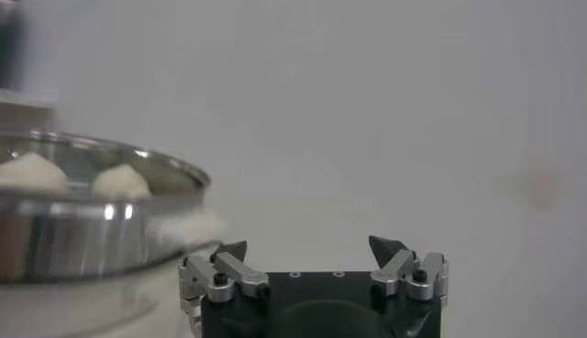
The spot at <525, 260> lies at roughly 0.49 metres from the camera.
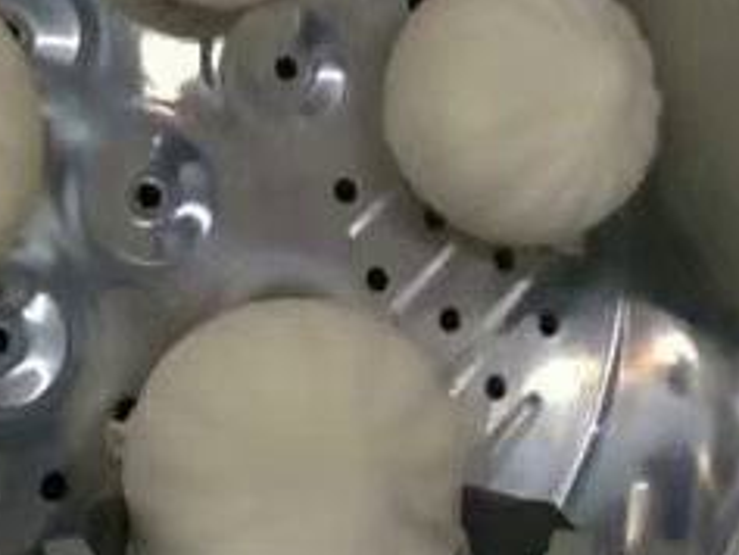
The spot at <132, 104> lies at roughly 0.25 metres from the camera.
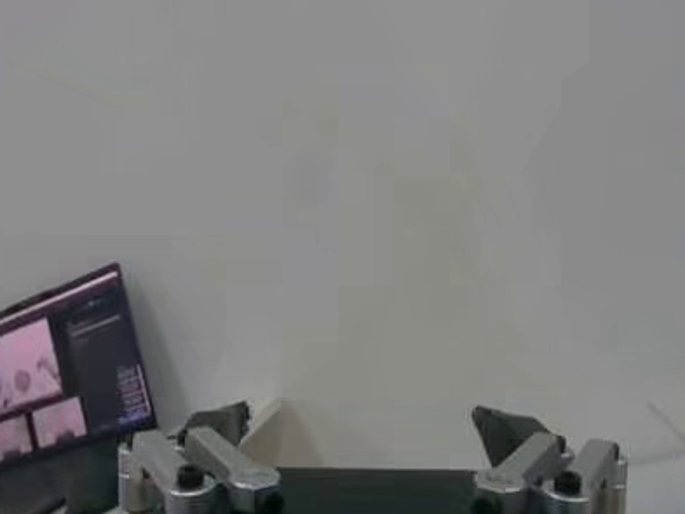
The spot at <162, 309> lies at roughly 0.86 metres from the camera.
